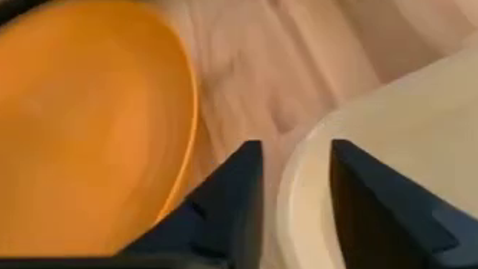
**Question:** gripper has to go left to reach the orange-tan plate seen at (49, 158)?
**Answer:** Yes.

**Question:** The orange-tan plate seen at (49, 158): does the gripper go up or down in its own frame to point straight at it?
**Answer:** Down.

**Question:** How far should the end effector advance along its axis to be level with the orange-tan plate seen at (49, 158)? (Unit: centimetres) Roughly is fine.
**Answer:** 22 cm.

